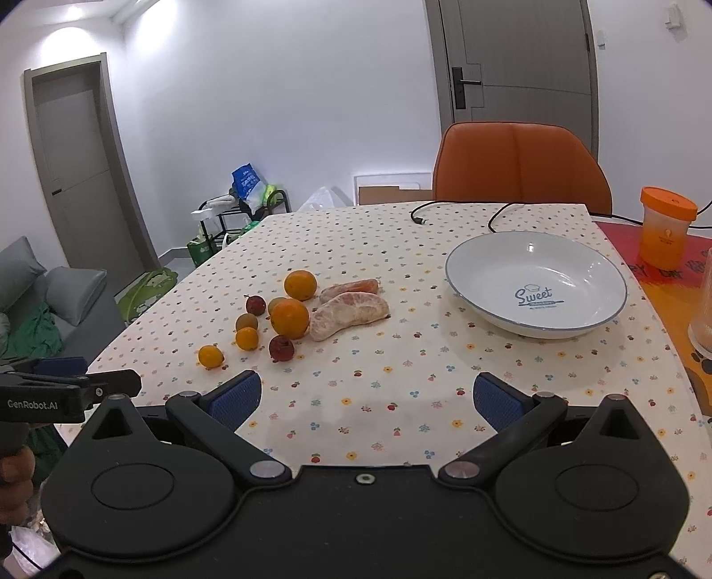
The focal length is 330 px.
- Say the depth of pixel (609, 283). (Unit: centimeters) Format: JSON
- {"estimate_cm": 29.7}
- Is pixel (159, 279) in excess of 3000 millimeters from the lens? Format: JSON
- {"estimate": false}
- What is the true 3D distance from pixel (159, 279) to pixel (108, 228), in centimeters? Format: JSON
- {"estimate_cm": 65.5}
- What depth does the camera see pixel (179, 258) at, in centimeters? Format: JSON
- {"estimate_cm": 263.5}
